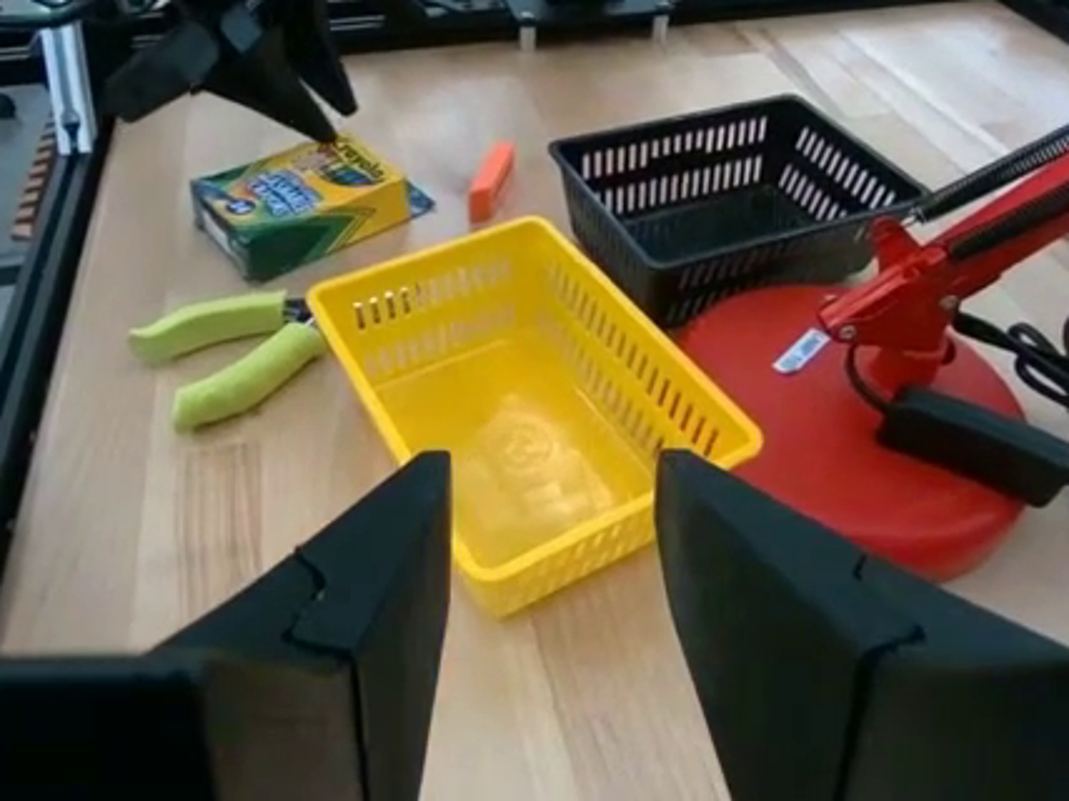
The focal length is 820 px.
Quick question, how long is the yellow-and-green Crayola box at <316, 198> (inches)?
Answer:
Around 4.2 in, longest side.
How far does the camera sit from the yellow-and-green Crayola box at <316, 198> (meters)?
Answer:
Somewhere near 0.428 m.
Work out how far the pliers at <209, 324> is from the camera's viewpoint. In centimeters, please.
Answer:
Estimated at 38.3 cm.
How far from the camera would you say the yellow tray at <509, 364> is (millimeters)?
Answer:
375 mm from the camera.
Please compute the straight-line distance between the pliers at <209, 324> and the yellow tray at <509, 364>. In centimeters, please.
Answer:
I get 14.2 cm.
